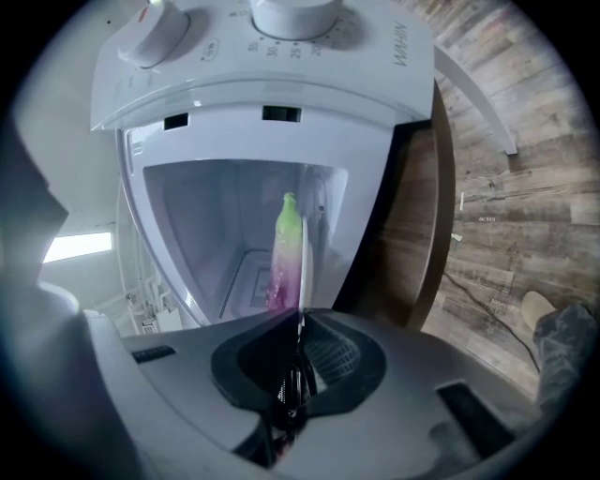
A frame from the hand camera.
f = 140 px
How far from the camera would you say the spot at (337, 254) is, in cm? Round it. It's 14 cm away.
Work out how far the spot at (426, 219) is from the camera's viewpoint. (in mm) Around 77 mm.
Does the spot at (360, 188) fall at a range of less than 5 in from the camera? Yes.
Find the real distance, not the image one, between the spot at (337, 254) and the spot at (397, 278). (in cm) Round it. Roughly 6 cm.
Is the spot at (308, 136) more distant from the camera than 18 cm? No.
